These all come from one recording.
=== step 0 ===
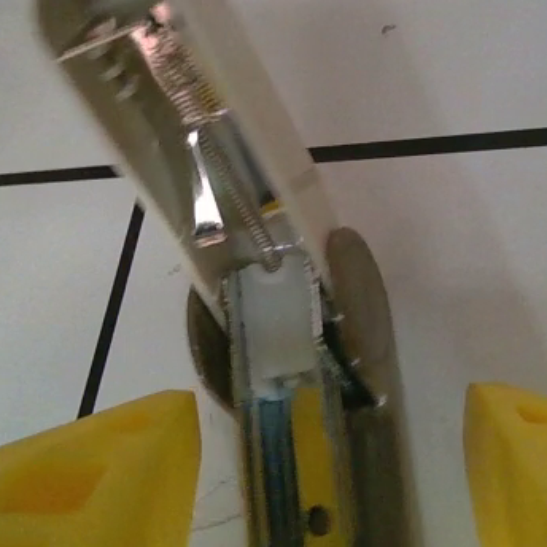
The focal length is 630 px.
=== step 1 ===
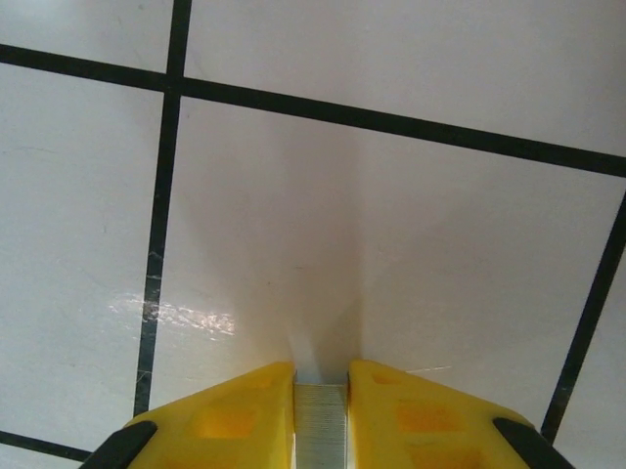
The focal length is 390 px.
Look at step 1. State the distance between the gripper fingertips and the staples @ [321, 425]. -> About 11 mm straight-line.
